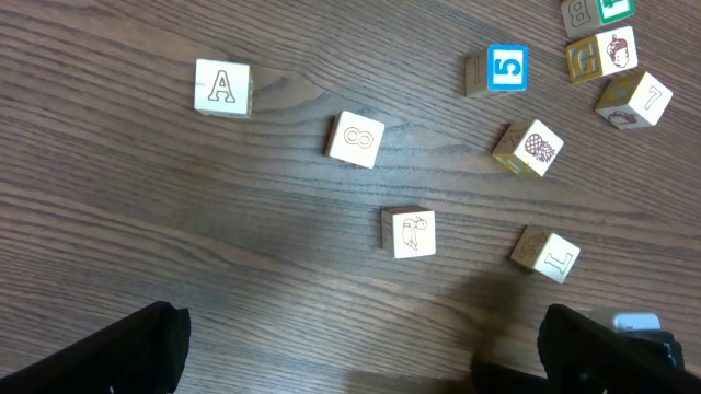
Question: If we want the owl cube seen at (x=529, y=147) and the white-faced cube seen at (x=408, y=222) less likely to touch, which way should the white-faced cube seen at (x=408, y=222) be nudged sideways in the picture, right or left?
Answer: Left.

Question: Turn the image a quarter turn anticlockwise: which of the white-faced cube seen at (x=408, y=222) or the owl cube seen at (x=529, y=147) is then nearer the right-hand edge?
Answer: The white-faced cube.

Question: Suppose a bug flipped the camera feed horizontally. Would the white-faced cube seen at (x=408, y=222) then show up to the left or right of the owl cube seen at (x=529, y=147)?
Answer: Right.

